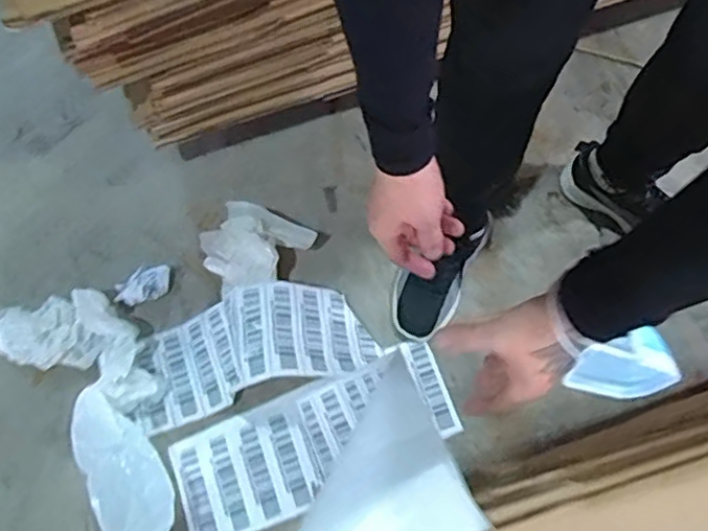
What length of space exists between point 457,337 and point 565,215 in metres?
0.68

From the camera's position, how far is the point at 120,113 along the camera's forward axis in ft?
4.00

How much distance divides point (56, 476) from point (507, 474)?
65.6 centimetres

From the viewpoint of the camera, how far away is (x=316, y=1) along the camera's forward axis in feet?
3.03

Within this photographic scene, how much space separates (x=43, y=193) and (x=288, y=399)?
23.29 inches

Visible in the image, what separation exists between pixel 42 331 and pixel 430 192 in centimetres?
76.8

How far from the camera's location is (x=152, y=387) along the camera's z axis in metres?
0.98

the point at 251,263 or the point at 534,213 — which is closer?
the point at 251,263

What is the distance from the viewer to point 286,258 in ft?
3.52

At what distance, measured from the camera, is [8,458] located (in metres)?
0.98

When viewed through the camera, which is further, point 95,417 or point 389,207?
point 95,417

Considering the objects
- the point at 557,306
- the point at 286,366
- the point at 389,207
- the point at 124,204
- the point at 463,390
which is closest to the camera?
the point at 557,306

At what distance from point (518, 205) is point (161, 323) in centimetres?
63.0

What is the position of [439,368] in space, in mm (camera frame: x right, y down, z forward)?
(133, 160, 1014)

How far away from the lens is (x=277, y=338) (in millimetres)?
943

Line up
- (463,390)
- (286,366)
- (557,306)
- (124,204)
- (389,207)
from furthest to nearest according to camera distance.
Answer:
1. (124,204)
2. (463,390)
3. (286,366)
4. (389,207)
5. (557,306)

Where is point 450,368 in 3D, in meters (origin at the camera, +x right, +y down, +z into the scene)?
(0.151, 0.162, 1.024)

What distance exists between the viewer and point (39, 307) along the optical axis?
105.3cm

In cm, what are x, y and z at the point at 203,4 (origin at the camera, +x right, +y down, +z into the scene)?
(-19.7, -34.2, 84.5)

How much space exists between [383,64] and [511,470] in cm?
57.7

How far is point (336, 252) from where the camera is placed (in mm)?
1097

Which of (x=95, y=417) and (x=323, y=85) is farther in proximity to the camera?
(x=323, y=85)

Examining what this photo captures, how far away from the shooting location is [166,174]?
3.878 feet
